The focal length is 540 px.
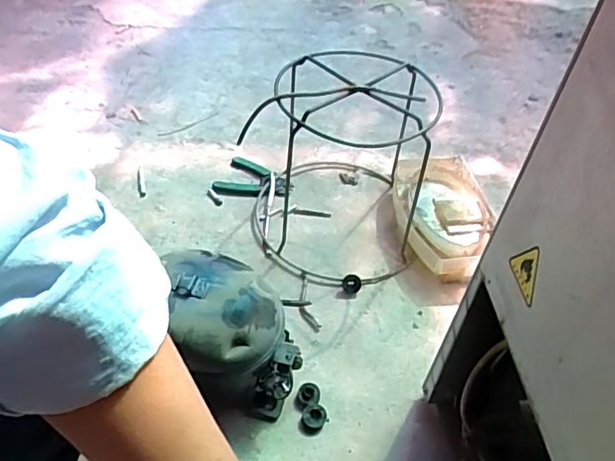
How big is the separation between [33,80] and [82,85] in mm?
105

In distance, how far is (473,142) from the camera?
1.071 metres

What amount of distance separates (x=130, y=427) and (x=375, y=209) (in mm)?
693

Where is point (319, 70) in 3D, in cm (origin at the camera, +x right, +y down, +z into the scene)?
(1.8, -23.2, 78.0)

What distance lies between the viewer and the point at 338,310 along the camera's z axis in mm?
764

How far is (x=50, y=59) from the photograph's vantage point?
1.199 metres

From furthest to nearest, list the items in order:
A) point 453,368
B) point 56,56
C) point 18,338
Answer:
point 56,56
point 453,368
point 18,338

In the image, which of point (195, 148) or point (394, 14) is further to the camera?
point (394, 14)

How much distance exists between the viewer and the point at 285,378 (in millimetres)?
618

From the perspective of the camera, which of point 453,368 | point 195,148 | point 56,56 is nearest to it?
point 453,368

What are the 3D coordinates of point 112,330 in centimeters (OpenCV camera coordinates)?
(-9.0, 4.6, 24.7)

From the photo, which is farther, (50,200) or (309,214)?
(309,214)

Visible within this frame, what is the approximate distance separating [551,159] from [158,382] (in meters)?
0.287

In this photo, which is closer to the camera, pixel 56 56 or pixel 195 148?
pixel 195 148

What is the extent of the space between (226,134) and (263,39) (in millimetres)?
404

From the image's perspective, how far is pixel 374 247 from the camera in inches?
33.26

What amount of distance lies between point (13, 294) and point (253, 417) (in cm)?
45.8

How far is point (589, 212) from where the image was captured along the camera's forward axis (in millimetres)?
325

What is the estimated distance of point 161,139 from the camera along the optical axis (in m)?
1.020

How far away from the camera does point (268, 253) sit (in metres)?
0.827

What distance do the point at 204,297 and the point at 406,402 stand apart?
292mm

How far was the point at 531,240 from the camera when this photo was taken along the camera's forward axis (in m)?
0.393

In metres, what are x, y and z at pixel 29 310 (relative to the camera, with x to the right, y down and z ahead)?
(-0.116, 0.034, 0.225)
